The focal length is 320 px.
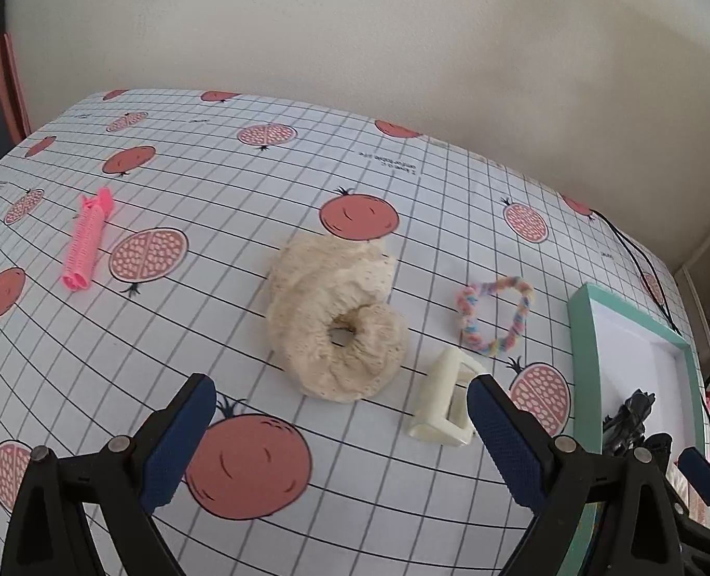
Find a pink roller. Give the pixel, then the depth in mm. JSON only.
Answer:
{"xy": [85, 243], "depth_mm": 185}

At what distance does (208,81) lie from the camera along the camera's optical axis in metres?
0.458

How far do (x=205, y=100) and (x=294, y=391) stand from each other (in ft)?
1.523

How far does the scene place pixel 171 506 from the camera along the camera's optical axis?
0.395 feet

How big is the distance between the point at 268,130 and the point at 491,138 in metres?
0.328

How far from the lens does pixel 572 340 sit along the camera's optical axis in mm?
231

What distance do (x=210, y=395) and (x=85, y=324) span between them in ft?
0.526

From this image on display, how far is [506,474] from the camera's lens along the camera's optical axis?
0.074 metres

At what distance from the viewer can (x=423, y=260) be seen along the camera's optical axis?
257 millimetres

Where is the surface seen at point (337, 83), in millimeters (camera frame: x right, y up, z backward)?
(-24, 321, -426)

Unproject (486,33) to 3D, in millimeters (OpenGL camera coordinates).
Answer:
(186, 348, -305)

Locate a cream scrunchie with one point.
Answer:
(336, 326)

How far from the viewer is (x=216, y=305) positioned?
201 millimetres

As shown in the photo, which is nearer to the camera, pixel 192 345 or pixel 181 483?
pixel 181 483

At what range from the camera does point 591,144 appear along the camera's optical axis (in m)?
0.360

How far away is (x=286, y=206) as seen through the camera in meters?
0.270

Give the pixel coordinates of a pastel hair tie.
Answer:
(494,316)

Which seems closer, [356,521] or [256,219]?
[356,521]

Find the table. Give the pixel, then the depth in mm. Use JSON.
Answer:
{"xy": [393, 181], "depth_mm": 319}

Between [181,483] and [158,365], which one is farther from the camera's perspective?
[158,365]

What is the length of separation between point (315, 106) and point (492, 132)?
27.1cm
